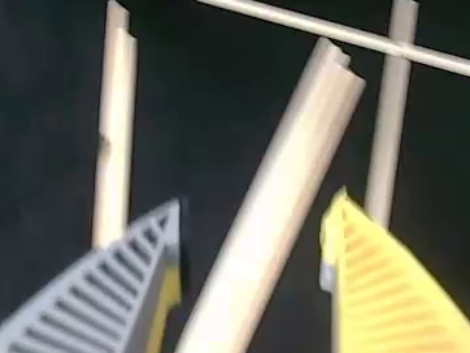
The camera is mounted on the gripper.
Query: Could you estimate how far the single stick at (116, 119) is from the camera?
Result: 12.0 in
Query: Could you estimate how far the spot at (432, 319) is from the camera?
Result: 3.8 in
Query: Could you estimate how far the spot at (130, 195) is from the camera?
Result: 11.6 in
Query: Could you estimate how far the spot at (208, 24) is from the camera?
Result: 12.9 in
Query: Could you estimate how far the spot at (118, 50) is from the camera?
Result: 12.5 in
